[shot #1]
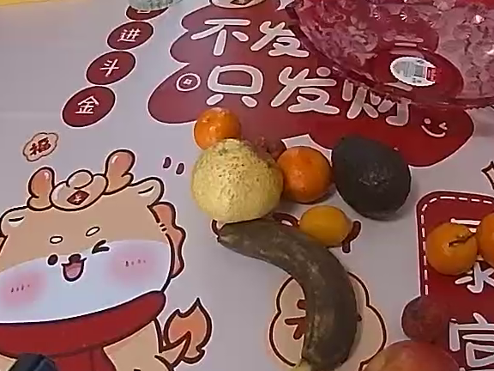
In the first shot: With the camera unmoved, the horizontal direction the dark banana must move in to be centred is left.
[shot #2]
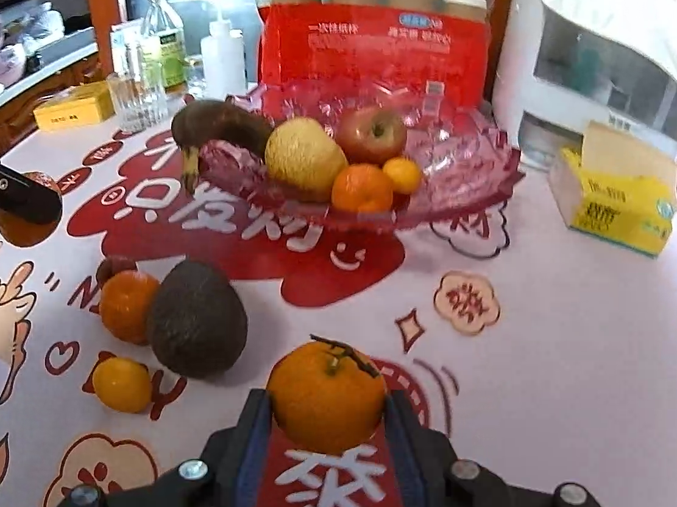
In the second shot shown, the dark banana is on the left.
